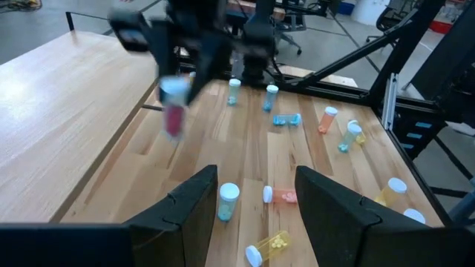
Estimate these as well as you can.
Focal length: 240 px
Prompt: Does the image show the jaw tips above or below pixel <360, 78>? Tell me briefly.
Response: The jaw tips appear below pixel <360, 78> in the image.

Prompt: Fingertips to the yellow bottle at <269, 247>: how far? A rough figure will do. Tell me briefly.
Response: My estimate: 270 millimetres.

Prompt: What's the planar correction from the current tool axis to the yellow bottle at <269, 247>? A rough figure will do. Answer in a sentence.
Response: The in-plane displacement from the gripper axis to the yellow bottle at <269, 247> amounts to 32 millimetres to the right and 209 millimetres down.

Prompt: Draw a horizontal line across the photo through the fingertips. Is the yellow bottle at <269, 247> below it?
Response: Yes.

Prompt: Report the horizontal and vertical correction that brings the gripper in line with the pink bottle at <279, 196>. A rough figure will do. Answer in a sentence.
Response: Shift it 57 millimetres to the right and 181 millimetres down.

